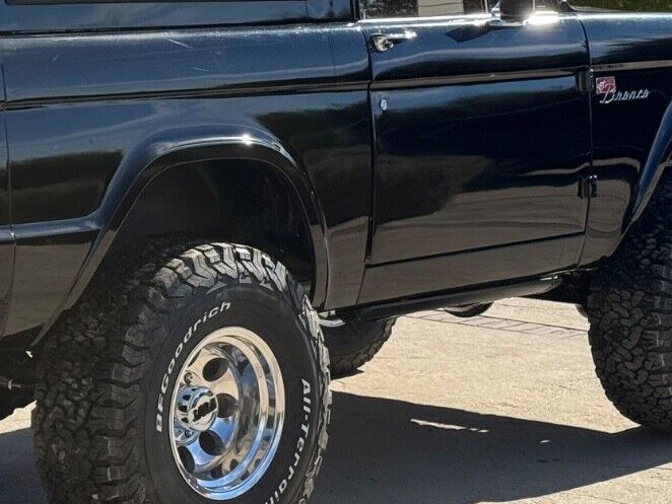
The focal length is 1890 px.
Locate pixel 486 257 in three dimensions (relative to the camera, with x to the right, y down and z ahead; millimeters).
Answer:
(477, 14, 6100)

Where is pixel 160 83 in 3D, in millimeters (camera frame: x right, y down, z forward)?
(-455, -438, 4900)

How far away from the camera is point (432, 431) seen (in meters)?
7.03

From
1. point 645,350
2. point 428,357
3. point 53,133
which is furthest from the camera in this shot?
point 428,357

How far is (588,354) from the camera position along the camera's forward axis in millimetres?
8488

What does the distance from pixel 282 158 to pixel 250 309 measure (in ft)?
1.39

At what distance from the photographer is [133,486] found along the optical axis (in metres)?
4.86

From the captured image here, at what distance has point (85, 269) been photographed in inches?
187

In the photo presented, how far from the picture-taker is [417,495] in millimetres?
6094

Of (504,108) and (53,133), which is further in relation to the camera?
(504,108)

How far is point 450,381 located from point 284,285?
9.08 feet

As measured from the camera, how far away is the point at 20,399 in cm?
579

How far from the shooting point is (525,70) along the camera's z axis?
610 centimetres

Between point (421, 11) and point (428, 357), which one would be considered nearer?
point (421, 11)

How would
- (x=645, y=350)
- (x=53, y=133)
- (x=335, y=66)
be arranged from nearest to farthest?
(x=53, y=133) < (x=335, y=66) < (x=645, y=350)

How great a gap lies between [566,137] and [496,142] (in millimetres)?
359

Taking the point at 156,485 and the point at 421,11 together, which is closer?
the point at 156,485

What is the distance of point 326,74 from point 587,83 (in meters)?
1.26

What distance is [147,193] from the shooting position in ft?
17.1

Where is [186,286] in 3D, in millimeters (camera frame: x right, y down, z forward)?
(-389, 91, 4924)

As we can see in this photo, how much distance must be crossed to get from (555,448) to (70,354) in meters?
2.40

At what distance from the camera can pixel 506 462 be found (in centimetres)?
654

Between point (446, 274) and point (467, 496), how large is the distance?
71cm
